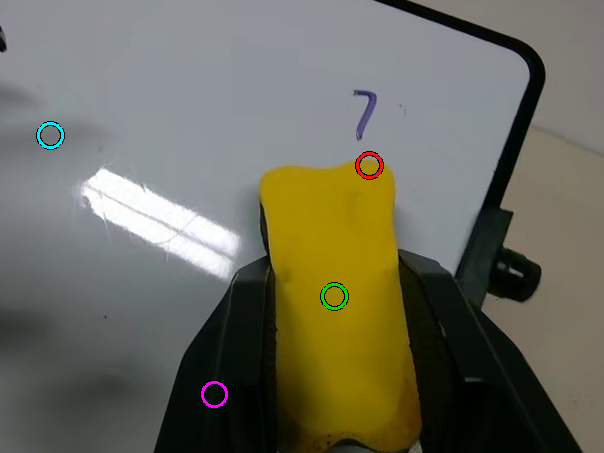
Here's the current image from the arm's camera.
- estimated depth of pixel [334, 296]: 9 cm.
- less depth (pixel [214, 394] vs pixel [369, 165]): Pixel [214, 394].
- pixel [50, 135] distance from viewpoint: 12 cm.
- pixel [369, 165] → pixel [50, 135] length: 9 cm.
